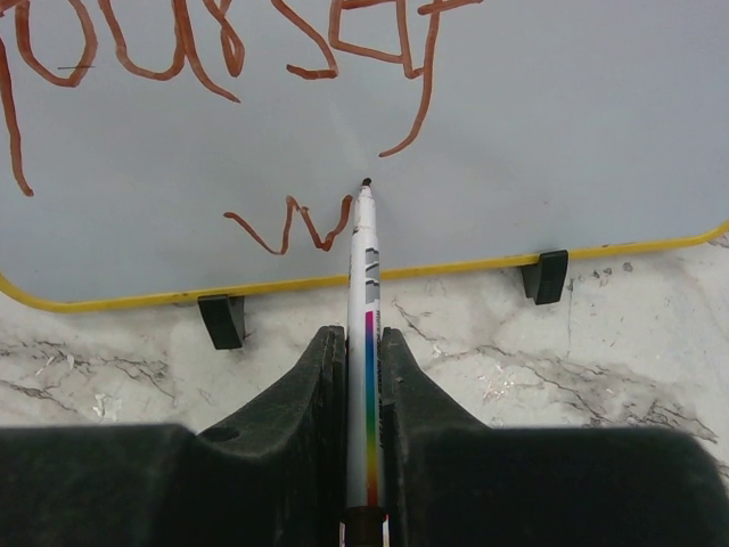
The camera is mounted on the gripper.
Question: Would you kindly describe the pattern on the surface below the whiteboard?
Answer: Grey marble-like veins on white

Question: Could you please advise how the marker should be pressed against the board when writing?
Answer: Gently, to protect the tip.

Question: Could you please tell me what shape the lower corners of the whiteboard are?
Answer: The lower corners of the whiteboard are rounded.

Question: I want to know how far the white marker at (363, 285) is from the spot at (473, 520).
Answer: About 12.6 cm

